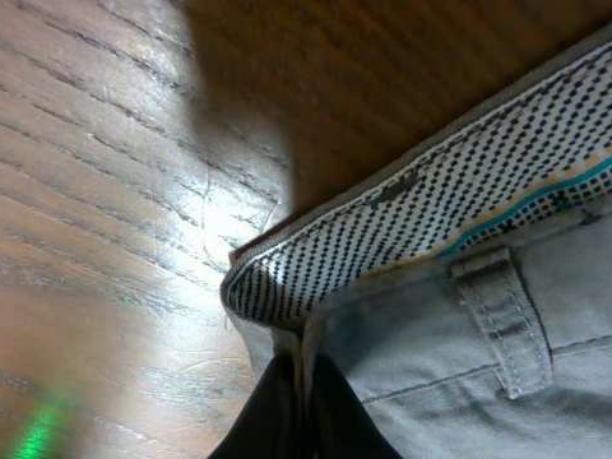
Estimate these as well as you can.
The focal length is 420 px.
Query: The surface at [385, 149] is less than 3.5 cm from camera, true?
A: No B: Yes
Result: A
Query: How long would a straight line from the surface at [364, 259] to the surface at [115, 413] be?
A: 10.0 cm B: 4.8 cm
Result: A
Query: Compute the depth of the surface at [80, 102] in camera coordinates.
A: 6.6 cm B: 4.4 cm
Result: A
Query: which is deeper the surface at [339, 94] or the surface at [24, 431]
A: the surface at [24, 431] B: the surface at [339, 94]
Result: A
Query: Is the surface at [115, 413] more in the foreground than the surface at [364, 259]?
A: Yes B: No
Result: B
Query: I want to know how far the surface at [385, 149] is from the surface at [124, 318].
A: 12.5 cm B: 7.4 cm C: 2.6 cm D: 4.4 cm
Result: B
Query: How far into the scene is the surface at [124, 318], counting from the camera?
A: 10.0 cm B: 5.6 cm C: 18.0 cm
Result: A
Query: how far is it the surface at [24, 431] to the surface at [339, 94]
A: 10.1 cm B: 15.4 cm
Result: B
